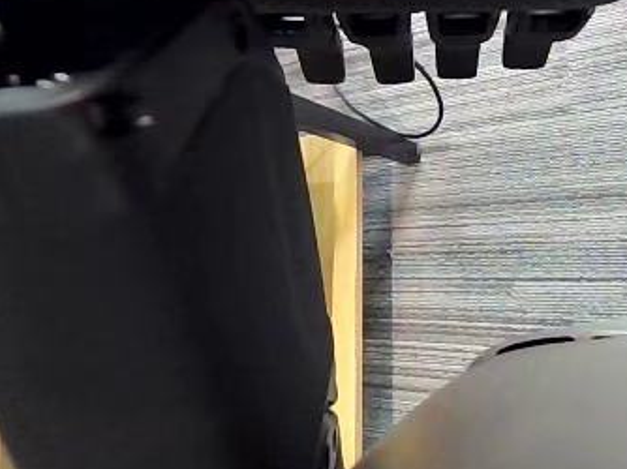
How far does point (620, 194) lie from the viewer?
0.530 metres

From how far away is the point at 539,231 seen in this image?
581mm

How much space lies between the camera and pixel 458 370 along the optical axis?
0.636 meters

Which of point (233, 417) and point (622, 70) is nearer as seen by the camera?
point (233, 417)

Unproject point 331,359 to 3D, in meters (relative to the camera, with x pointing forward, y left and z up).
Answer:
(0.080, -0.003, -0.017)

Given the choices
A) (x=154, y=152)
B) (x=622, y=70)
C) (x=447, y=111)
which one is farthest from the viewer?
(x=447, y=111)

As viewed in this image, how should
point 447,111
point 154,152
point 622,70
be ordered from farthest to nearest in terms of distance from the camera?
point 447,111
point 622,70
point 154,152

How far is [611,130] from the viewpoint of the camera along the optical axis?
0.536 m

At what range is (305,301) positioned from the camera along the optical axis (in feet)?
0.216

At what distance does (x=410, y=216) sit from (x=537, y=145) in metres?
0.177

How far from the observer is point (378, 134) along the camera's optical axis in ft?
2.011

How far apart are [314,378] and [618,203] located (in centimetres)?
55.5

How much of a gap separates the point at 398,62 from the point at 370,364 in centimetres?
63.0

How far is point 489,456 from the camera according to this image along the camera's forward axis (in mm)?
65

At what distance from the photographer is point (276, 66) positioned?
0.066m

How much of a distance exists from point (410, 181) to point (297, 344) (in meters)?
0.636

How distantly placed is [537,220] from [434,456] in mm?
564

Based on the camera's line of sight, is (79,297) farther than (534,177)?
No

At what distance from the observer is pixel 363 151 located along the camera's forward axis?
0.626 meters

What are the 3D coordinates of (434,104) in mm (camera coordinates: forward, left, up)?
(663, -147, 159)

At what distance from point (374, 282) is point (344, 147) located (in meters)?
0.188

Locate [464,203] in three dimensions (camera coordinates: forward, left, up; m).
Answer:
(0.637, -0.174, 0.035)
